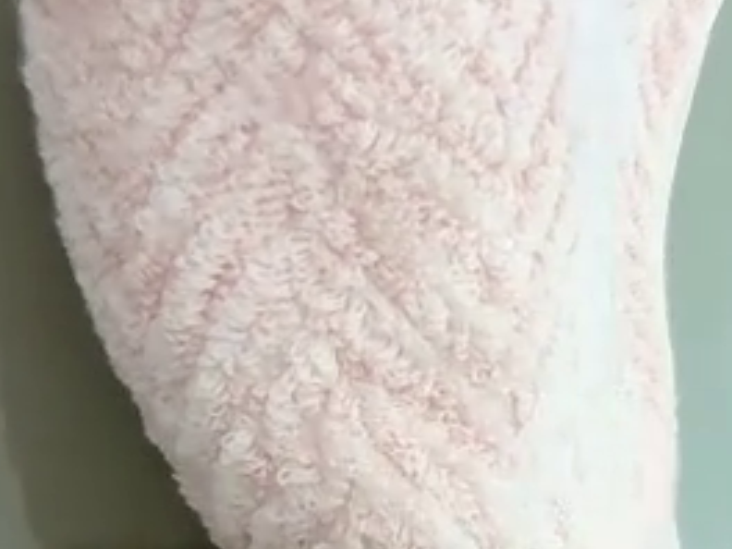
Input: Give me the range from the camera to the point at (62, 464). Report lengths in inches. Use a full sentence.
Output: The z-distance from the camera to the point at (62, 464) is 6.4 inches.
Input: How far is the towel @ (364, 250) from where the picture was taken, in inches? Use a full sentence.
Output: In this image, the depth of the towel @ (364, 250) is roughly 4.6 inches.
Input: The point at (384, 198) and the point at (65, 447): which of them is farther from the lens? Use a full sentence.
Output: For the point at (384, 198) versus the point at (65, 447), the deeper object is the point at (65, 447).
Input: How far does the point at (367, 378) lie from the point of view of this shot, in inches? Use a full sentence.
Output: The distance between the lens and the point at (367, 378) is 4.6 inches.
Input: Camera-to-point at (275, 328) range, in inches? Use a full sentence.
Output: The distance between the lens and the point at (275, 328) is 4.6 inches.
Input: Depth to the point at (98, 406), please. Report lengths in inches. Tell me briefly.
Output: The camera depth at the point at (98, 406) is 6.7 inches.
